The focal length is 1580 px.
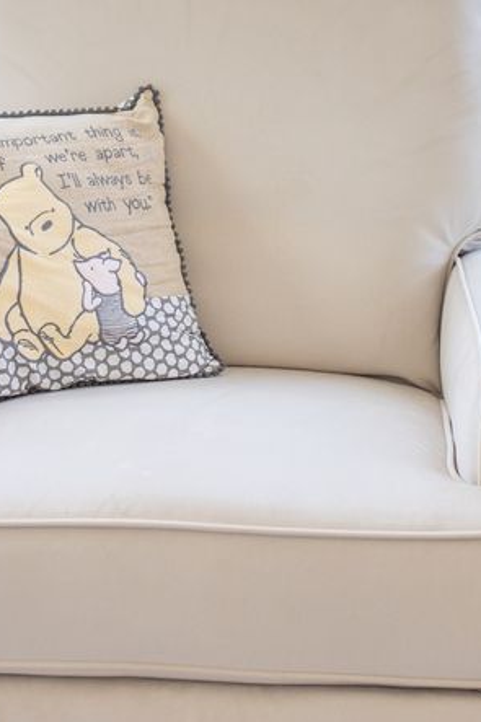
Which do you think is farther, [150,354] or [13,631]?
[150,354]

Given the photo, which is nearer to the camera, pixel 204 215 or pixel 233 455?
pixel 233 455

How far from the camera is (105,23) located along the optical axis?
2.10 meters

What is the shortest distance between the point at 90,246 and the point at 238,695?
608 mm

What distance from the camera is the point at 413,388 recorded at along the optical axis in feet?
6.63

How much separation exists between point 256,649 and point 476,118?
2.73 feet

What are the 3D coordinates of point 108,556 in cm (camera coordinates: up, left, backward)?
(-19, 13, -154)

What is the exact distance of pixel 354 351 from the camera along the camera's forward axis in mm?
2042

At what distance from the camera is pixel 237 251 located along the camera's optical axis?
2069mm

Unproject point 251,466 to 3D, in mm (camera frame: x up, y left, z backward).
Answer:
(-106, -11, -1634)

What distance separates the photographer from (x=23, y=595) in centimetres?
155

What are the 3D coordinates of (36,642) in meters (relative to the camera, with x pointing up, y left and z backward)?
(-0.27, 0.20, -1.57)

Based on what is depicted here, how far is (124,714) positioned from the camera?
159 centimetres

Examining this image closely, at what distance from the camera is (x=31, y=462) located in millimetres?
1646

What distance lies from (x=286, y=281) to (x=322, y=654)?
63 centimetres

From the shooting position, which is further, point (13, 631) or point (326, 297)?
point (326, 297)

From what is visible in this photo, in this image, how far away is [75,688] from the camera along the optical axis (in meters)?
1.60

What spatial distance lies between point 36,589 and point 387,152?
0.80 meters

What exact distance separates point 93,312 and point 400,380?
0.41m

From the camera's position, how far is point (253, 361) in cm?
208

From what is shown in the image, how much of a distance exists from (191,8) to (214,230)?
31 cm
